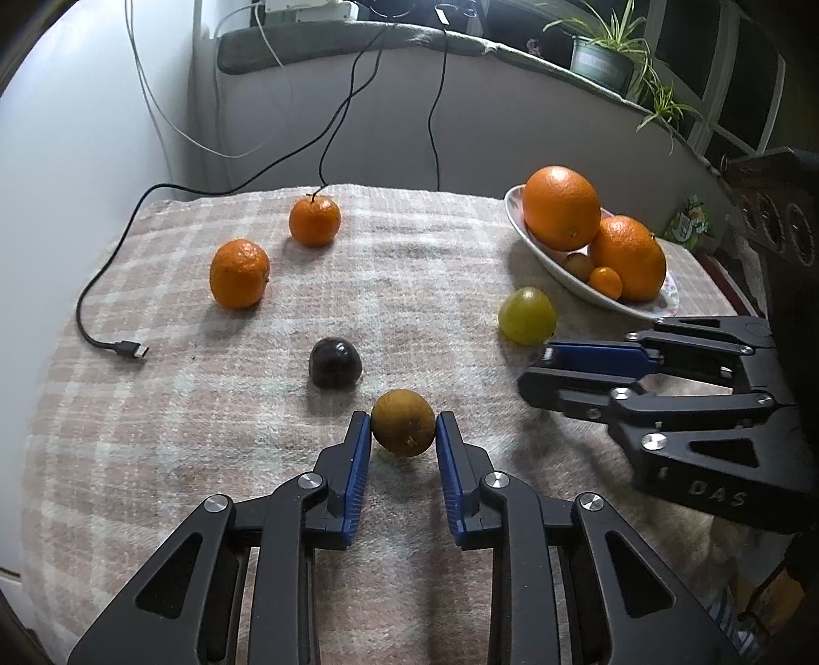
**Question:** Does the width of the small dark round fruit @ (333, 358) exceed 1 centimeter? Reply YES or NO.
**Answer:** YES.

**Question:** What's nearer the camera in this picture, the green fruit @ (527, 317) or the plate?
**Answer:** The green fruit.

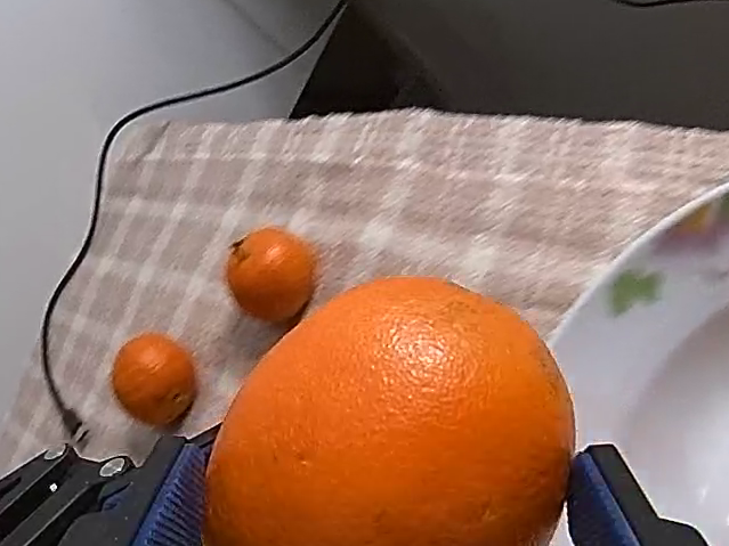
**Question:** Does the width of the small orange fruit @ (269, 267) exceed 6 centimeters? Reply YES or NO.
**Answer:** NO.

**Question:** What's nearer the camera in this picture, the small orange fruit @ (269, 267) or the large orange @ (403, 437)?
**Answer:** The large orange.

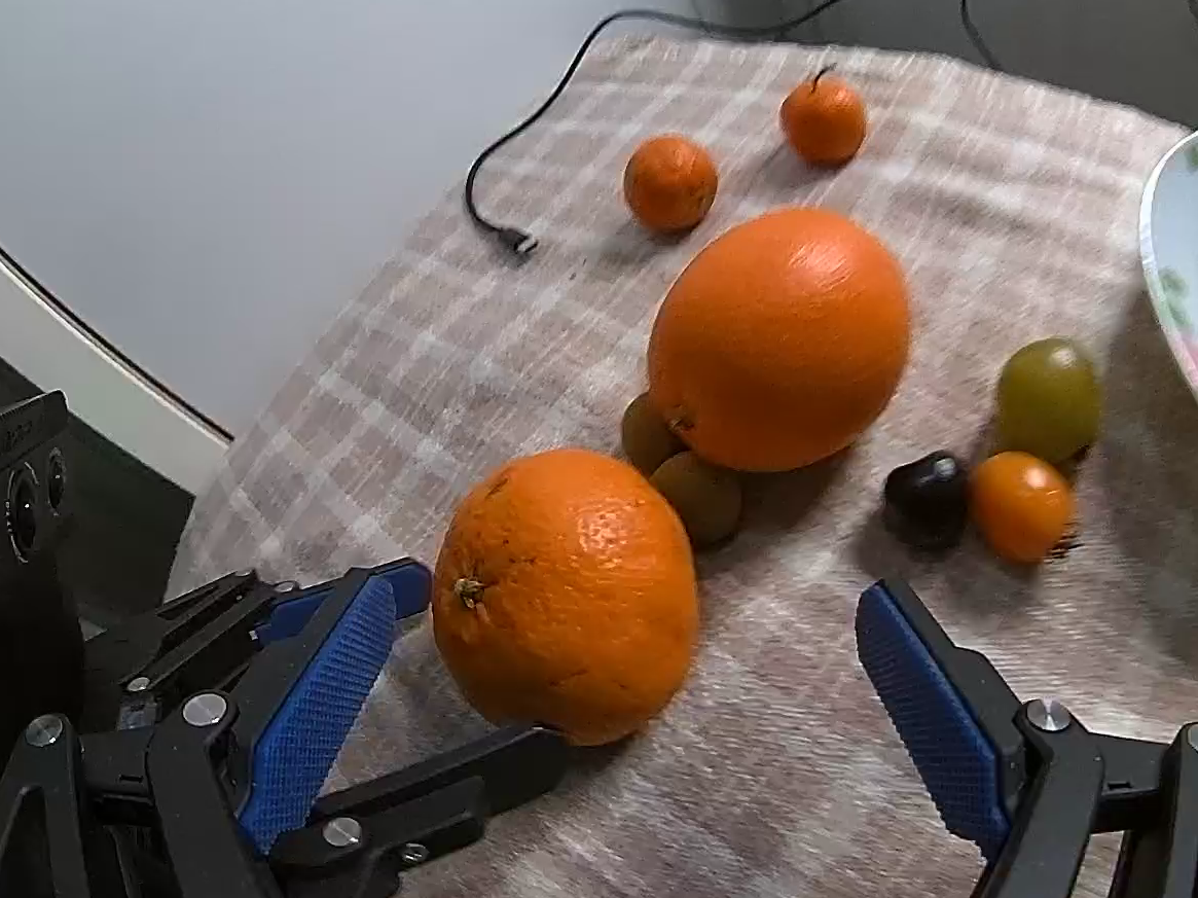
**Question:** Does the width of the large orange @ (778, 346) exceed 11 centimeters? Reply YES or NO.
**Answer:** NO.

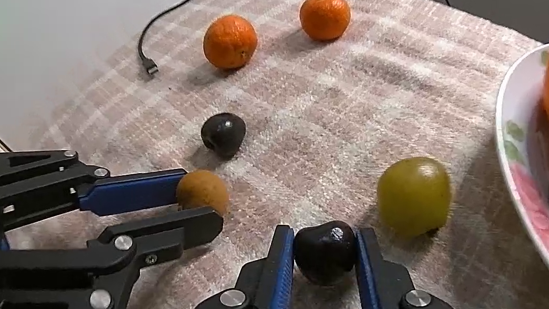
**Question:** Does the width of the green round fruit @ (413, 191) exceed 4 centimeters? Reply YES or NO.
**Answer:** NO.

